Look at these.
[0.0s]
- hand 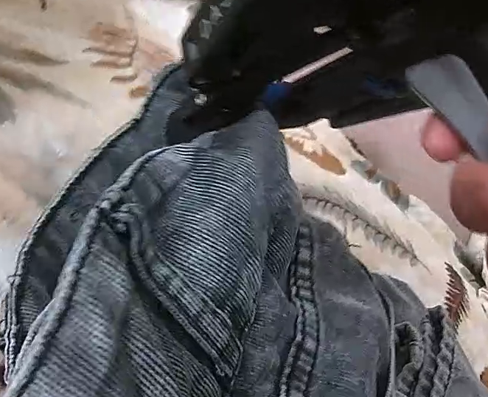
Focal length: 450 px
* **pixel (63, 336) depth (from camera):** 8.8 cm
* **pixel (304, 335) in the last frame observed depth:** 15.6 cm
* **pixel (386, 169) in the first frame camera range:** 66.0 cm
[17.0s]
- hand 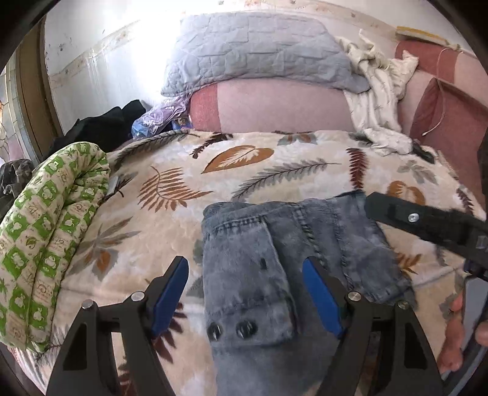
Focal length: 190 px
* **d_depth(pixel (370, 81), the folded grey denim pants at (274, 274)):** 26.3 cm
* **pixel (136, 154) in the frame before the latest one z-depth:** 16.5 cm
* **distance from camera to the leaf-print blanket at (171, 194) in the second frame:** 34.2 cm
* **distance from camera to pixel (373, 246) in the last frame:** 17.9 cm
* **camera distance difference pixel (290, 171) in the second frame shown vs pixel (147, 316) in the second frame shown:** 31.0 cm
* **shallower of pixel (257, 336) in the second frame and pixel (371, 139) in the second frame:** pixel (257, 336) in the second frame
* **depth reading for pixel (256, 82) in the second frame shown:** 47.0 cm
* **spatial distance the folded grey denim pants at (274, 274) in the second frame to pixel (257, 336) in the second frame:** 5.1 cm
